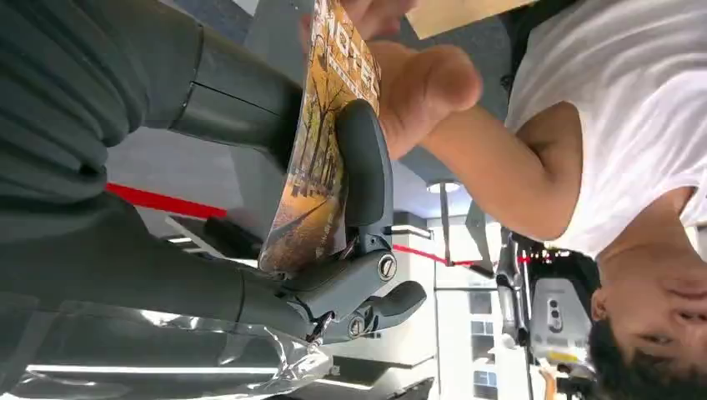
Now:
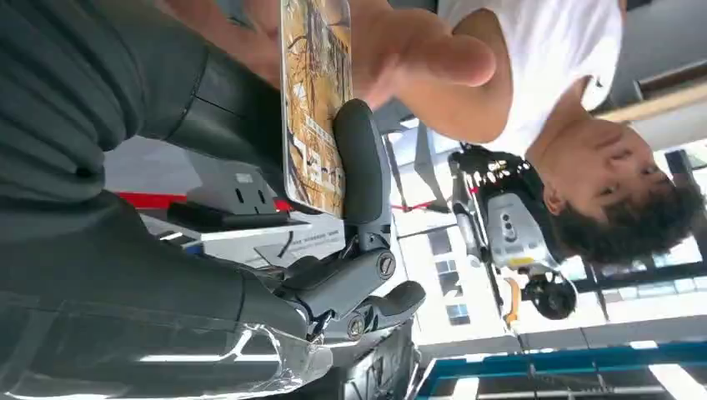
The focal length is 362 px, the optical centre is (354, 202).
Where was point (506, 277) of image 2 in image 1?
[542, 369]
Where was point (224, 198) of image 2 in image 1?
[260, 225]
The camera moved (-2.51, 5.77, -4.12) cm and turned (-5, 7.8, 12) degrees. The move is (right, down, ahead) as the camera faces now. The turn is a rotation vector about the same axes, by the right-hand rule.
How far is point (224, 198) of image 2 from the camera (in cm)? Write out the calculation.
Same point in image 1: (260, 225)
Lens distortion: small
With the camera's turn undone = (260, 225) rotated by (5, -7.8, -12) degrees = (210, 219)
Parallax in y = 219 - 198 = 21 px
Pixels from centre = 219 - 202 = 17 px
Depth = (focal length · move down - pixels from centre · move ahead) / parallax = (362 · 5.77 - 17 · (-4.12)) / 21 = (2088.74 - (-70.04)) / 21 = 2158.78 / 21 = 102.8 cm
